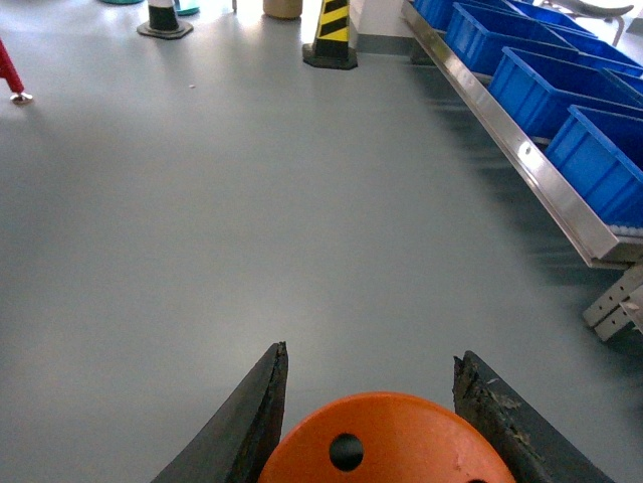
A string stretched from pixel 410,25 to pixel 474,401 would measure 2.589 m.
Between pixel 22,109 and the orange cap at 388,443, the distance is 2.301 m.
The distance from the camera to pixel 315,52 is 2.457 m.
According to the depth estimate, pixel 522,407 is 0.087 m from the camera.
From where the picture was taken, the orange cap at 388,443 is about 0.067 m away.
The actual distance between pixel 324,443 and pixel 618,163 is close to 1.316 m.
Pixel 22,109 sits 1.791 m from the camera.
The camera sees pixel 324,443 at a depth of 0.067 m.
